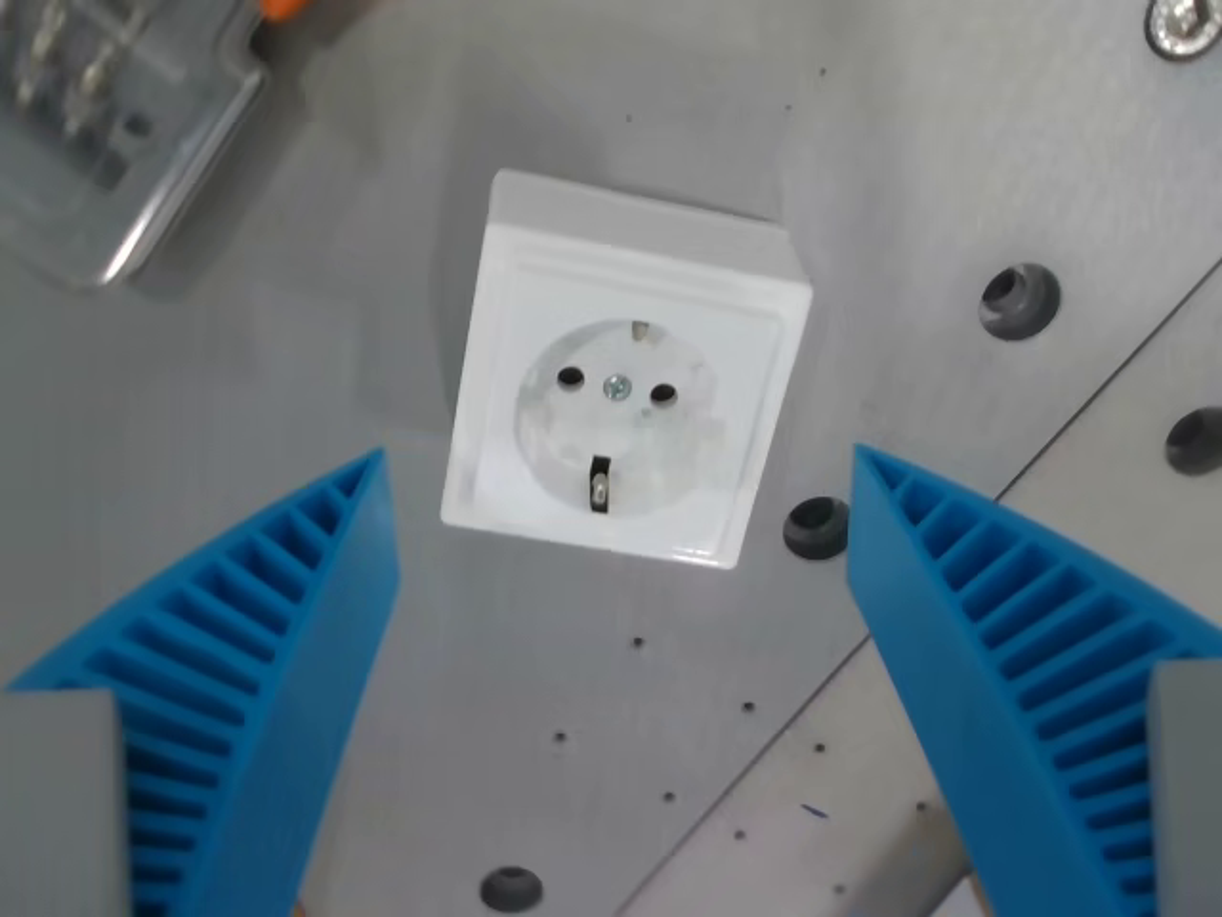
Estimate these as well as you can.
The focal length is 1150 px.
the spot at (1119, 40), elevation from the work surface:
0 mm.
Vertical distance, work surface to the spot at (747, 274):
45 mm.
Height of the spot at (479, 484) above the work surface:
50 mm.
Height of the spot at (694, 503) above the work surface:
51 mm.
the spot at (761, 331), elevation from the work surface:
50 mm.
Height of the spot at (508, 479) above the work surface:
50 mm.
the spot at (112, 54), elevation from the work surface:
17 mm.
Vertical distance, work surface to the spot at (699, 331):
50 mm.
